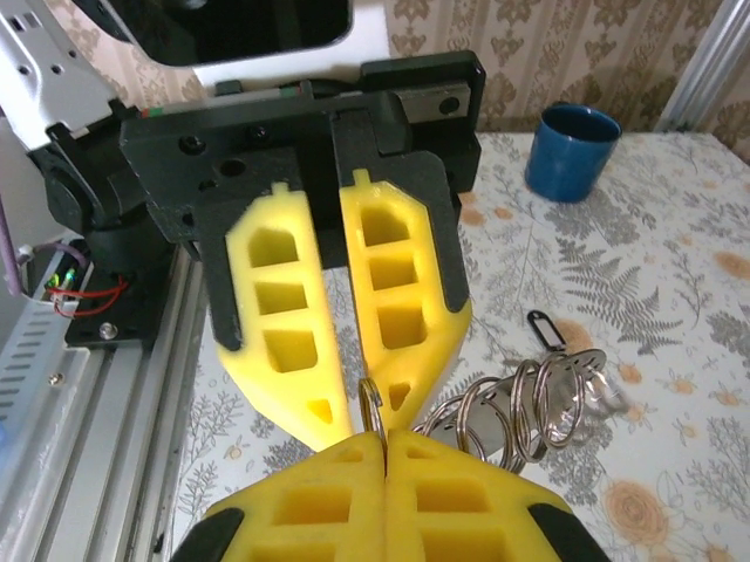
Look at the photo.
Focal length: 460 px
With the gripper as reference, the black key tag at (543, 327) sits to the right.
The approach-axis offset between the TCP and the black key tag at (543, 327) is 11.2 inches.
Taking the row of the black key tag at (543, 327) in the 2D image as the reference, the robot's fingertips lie below it.
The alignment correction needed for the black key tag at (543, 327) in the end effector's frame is 5.9 inches to the right and 5.5 inches down.
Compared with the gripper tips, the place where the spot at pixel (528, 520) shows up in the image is lower.
